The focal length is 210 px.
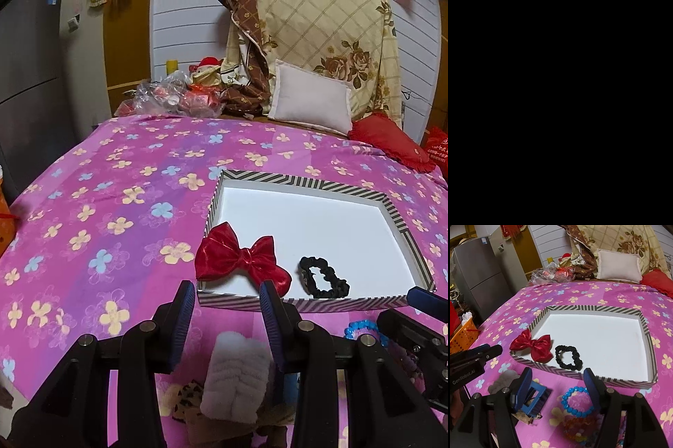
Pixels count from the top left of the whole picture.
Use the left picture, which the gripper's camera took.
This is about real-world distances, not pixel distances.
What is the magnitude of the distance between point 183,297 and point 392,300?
242 millimetres

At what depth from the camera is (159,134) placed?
591 mm

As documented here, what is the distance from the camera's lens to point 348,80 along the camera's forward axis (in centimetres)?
78.5

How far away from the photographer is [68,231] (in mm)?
293

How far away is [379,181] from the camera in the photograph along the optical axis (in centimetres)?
44.1

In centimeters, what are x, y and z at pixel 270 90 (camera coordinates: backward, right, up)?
(-84.7, 21.7, 63.5)

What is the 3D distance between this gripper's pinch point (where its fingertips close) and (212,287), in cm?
10.5

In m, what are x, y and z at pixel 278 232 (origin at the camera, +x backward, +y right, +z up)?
(-0.296, 0.077, -0.012)

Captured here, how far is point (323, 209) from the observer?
0.34 m

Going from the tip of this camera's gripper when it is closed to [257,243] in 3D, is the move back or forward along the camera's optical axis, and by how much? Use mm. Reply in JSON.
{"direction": "forward", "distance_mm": 114}

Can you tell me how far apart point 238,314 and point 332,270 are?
13.0 centimetres

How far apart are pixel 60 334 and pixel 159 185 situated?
0.30 metres

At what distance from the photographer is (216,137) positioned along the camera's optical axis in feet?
1.80

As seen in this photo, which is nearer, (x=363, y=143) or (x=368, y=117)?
(x=363, y=143)

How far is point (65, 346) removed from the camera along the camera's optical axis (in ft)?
0.53

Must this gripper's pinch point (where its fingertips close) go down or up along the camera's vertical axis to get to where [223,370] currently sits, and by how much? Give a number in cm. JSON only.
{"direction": "down", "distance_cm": 6.9}

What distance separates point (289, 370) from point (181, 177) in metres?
0.36

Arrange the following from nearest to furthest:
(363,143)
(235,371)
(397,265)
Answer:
(235,371) → (397,265) → (363,143)

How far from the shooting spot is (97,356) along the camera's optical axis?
58 millimetres

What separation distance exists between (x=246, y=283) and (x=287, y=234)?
0.10 meters

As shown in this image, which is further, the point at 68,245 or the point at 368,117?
the point at 368,117

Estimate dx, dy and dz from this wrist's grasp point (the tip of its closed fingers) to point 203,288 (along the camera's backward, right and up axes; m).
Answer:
(-0.087, -0.024, -0.028)

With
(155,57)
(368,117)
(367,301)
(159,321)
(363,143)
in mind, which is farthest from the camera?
(155,57)

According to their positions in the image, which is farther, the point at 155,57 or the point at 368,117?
the point at 155,57

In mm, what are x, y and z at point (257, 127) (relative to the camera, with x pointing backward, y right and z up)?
(-636, 107, 316)

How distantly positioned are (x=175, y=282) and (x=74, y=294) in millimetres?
141

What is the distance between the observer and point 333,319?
0.663 feet
